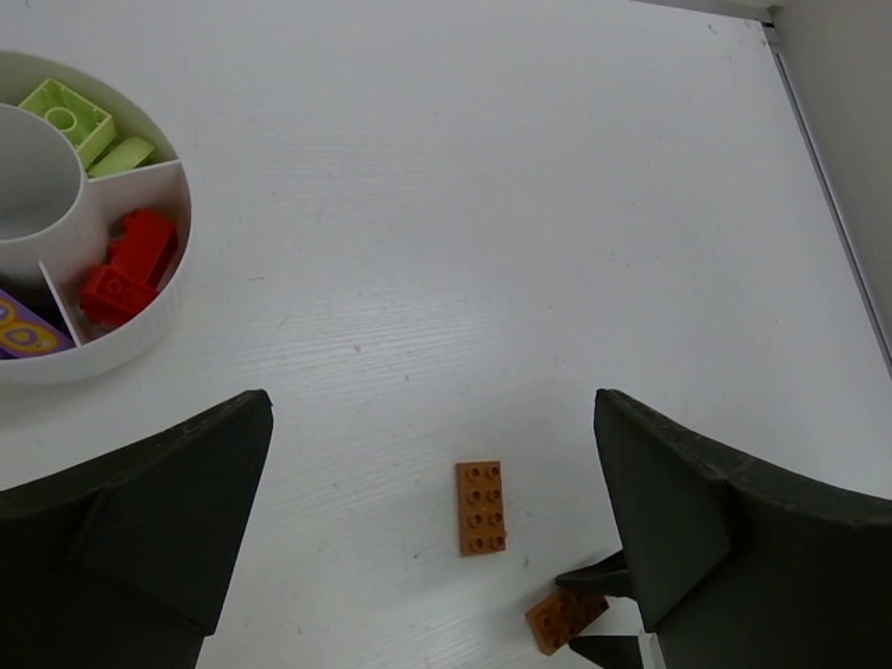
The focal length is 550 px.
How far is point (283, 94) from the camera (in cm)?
40.4
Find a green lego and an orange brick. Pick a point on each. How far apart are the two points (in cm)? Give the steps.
Green lego: at (88, 126), depth ≈ 27.0 cm
Orange brick: at (481, 509), depth ≈ 38.9 cm
Difference across the image ≈ 30.5 cm
Depth difference = 38.9 - 27.0 = 11.9 cm
Straight-line distance = √(difference across the image² + depth difference²) = √(30.5² + 11.9²) = 32.7 cm
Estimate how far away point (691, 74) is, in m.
0.623
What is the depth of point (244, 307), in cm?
35.9
